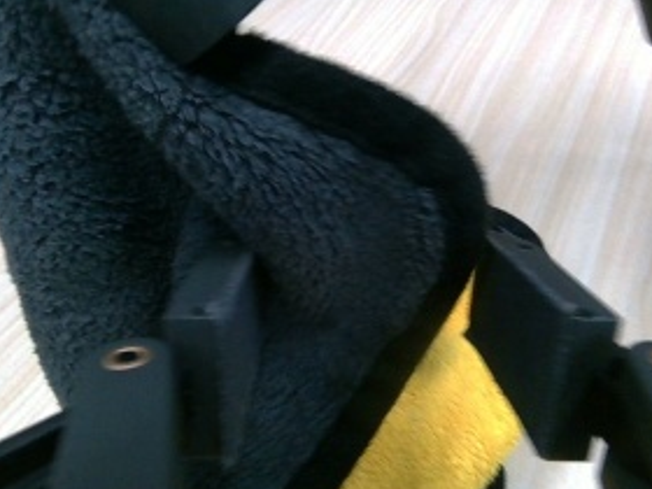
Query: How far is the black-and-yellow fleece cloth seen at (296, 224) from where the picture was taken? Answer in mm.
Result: 94 mm
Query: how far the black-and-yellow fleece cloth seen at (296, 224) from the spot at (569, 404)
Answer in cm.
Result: 5.3 cm
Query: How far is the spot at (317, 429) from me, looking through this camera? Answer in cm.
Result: 11.8 cm
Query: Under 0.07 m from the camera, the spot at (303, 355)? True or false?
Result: False
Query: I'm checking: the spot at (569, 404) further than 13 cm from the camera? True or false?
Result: False
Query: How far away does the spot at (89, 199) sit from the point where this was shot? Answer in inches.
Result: 3.9 in
